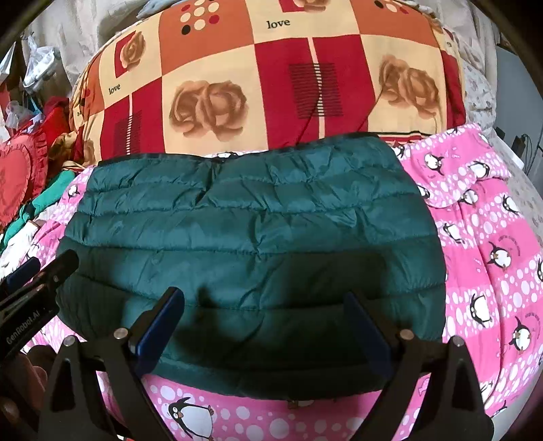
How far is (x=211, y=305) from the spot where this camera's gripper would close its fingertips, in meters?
0.040

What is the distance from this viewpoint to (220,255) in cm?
14.9

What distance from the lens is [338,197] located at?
0.184 m

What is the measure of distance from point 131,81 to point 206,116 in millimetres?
312

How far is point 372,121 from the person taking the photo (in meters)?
0.370

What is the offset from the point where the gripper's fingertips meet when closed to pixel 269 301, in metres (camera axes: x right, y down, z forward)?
(0.004, 0.010, 0.006)

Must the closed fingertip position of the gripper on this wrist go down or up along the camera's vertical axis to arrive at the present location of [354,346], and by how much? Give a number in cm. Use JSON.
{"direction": "down", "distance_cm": 3.9}

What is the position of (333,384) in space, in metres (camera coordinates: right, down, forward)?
(0.047, 0.102, 0.106)

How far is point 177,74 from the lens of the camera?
0.385 meters

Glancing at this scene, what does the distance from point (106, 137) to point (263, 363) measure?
0.723 metres

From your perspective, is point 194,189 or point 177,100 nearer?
point 194,189

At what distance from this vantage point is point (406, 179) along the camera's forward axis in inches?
7.00

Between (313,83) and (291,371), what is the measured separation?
49.1cm

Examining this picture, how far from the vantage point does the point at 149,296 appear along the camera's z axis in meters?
0.136

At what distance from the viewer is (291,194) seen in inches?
7.62

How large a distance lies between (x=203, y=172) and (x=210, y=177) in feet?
0.036

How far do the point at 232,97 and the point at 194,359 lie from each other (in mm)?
481

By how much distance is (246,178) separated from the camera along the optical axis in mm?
207

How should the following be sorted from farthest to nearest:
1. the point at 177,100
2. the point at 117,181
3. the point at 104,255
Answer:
the point at 177,100, the point at 117,181, the point at 104,255

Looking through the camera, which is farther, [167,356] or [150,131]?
[150,131]

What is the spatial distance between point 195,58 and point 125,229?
0.466 meters

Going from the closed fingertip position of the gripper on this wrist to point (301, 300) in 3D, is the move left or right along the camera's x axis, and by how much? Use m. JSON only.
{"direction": "right", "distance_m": 0.025}

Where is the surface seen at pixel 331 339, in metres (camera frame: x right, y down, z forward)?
(0.045, 0.070, 0.117)

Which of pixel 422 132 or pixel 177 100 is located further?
pixel 177 100

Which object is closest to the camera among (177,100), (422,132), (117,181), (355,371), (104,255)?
(355,371)

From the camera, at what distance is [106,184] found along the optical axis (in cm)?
22.5

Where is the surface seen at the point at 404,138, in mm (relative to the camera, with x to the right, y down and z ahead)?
(327, -214, 362)
